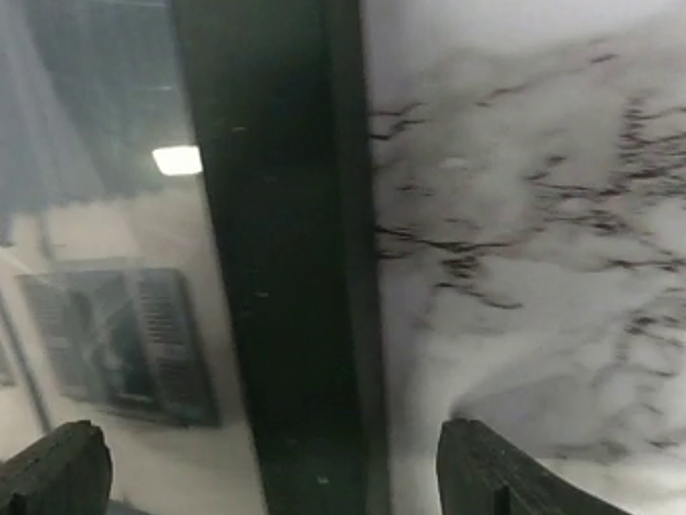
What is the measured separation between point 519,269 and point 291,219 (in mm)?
37

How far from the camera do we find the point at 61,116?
130 mm

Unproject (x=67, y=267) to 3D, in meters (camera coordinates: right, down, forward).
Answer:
(-0.051, 0.002, 0.144)

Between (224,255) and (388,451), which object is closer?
(224,255)

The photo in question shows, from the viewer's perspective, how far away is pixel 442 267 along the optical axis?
13.1 centimetres

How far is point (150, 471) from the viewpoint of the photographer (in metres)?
0.168

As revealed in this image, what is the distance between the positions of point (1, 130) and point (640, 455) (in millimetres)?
125

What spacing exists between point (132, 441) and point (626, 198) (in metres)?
0.108

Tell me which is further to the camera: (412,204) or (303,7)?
(412,204)

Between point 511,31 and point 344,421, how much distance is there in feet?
0.228

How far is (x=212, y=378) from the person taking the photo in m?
0.150

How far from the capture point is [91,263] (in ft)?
0.469

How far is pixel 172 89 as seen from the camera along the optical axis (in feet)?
0.405

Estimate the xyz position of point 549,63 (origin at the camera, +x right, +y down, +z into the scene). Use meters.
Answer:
(0.028, -0.026, 0.111)

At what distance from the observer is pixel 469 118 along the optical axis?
0.386ft

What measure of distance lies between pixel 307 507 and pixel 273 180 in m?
0.071

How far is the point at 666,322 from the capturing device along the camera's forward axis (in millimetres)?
127

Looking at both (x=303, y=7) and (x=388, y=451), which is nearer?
(x=303, y=7)

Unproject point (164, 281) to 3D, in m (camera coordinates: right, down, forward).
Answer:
(-0.032, 0.004, 0.141)

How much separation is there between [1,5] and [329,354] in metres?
0.075

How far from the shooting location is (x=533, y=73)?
0.368ft

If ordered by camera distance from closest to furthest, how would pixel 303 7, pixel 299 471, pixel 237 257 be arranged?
1. pixel 303 7
2. pixel 237 257
3. pixel 299 471

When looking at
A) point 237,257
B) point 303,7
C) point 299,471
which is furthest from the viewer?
point 299,471
